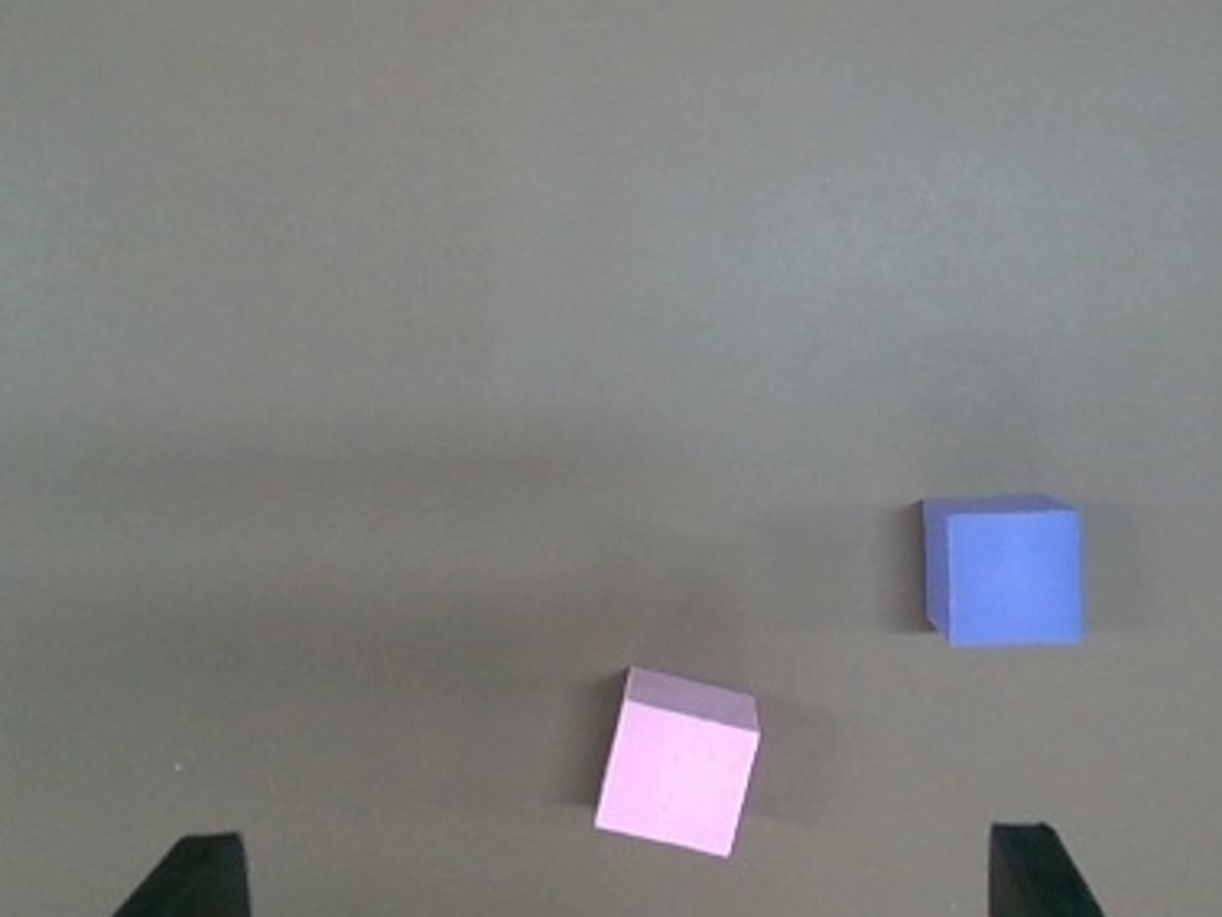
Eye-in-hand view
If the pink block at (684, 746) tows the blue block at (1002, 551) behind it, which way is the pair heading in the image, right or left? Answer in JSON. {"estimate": "left"}
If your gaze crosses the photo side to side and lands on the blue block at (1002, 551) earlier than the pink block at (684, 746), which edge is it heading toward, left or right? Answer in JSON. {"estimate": "left"}
